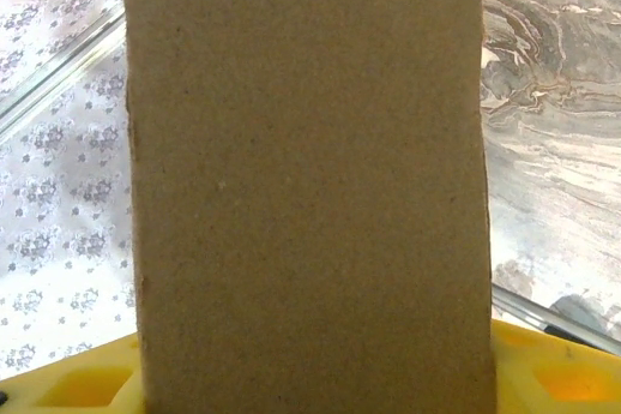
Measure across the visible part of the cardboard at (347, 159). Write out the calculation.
Physical size ≈ 4.7 cm
Endpoints: (133, 167), (482, 155)
Size in pixels = √((482 − 133)² + (167 − 155)²) = 349 px
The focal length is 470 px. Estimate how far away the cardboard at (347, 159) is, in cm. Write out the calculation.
Distance from the camera = focal length × physical size / size in pixels = 470 × 4.7 / 349 = 6.3 cm
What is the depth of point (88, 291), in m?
0.750
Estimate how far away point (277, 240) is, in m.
0.063
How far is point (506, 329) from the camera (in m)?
0.083
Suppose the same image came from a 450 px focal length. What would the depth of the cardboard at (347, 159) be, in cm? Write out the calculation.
Distance from the camera = focal length × physical size / size in pixels = 450 × 4.7 / 349 = 6.1 cm
